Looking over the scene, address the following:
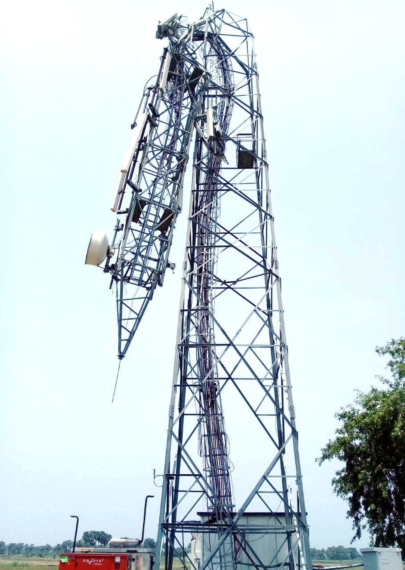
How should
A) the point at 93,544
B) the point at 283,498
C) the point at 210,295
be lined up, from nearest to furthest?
the point at 283,498
the point at 210,295
the point at 93,544

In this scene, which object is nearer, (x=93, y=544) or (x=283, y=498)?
(x=283, y=498)

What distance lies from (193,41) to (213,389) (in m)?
12.9

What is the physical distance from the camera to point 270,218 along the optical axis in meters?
16.5

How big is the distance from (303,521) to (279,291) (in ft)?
20.7

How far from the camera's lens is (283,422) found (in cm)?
1448

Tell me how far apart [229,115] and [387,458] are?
50.1 ft

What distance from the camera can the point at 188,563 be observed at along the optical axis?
33.9 metres

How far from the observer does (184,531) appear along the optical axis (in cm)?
1355

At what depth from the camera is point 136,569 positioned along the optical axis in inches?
629

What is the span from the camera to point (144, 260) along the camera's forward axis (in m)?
16.7

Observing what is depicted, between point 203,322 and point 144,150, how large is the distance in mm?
6047

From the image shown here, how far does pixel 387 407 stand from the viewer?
20391mm

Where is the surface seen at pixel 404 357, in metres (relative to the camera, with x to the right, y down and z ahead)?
(9.08, 3.28, 22.92)

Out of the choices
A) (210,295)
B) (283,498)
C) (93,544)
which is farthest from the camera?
(93,544)

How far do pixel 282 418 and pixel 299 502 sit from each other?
2255mm

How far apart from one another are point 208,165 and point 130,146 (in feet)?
10.9

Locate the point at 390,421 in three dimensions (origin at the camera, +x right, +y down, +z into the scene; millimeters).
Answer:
(7644, 5563, 20703)

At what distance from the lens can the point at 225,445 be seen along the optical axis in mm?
16484

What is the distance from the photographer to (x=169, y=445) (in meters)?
13.7

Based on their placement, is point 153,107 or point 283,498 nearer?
point 283,498

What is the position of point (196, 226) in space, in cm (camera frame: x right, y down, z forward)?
(-21, -200, 1756)

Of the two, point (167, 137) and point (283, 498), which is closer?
point (283, 498)
